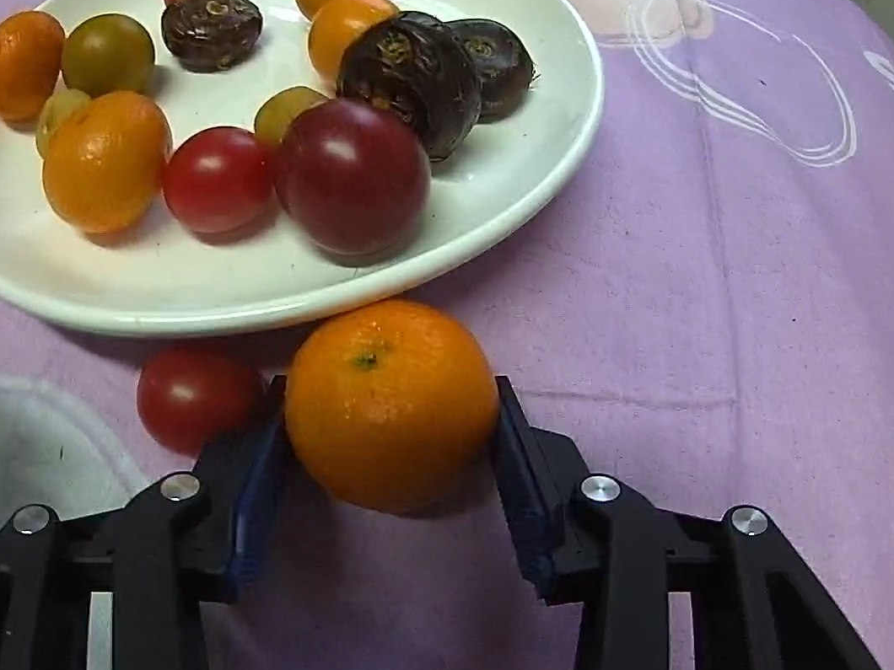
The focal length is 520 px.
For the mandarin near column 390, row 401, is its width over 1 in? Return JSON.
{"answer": true}
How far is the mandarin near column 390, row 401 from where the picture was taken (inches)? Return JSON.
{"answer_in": 3.6}
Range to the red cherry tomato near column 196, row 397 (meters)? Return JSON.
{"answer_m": 0.103}
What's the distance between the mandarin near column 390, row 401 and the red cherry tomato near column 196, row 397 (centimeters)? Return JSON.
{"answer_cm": 4.3}
